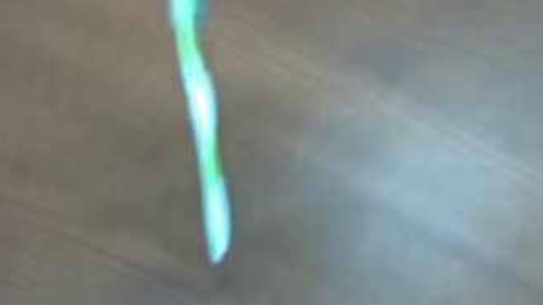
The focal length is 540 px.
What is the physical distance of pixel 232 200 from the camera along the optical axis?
14.25 inches

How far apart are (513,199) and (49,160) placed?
0.310 meters

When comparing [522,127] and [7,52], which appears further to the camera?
[7,52]

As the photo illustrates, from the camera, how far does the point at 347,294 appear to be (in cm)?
35.4

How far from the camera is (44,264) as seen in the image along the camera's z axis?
0.366 meters

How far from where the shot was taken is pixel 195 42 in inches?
14.57

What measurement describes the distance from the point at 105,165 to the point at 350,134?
0.533ft

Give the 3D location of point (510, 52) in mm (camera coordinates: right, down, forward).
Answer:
(164, -69, 357)

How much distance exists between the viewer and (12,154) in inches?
14.65

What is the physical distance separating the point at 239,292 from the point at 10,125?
0.606ft

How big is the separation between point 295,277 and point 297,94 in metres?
0.122

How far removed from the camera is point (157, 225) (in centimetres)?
36.4

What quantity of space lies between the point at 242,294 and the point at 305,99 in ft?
0.444

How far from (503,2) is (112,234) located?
30.6 centimetres

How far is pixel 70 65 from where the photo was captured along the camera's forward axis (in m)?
0.374

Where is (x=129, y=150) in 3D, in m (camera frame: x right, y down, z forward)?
(-0.092, -0.001, 0.368)

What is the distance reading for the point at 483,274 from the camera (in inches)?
13.75

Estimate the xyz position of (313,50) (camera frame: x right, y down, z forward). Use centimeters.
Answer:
(2.9, -6.8, 36.5)

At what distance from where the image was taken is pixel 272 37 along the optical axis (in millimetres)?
367
